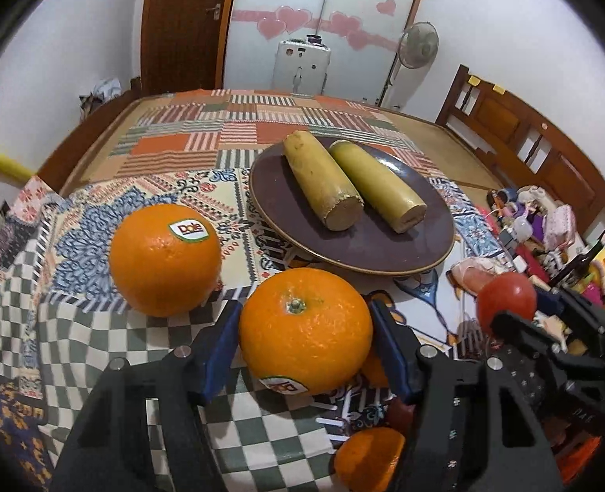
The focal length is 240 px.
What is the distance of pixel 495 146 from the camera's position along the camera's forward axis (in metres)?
0.973

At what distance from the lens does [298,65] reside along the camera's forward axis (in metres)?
1.296

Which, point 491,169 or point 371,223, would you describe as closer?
point 371,223

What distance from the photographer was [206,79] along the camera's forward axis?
191.5cm

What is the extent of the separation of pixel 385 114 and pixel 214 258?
4.474 feet

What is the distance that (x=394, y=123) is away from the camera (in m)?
1.074

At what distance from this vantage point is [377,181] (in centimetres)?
19.6

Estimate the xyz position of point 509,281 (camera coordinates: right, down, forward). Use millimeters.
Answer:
(130, 23, 110)

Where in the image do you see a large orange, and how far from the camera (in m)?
(305, 330), 0.088 m

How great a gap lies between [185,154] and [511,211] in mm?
1168

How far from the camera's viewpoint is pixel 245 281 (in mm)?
157

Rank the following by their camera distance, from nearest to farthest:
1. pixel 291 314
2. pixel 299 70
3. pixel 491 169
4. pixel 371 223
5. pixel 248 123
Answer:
1. pixel 291 314
2. pixel 371 223
3. pixel 248 123
4. pixel 491 169
5. pixel 299 70

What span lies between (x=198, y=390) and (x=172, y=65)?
9.215ft

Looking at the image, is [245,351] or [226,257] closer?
[245,351]

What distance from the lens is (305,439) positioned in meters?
0.096

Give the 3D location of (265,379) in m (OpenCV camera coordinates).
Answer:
(-0.015, 0.056, 0.089)

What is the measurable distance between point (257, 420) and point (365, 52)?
2331 mm

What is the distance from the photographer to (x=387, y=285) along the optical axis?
17.2 centimetres
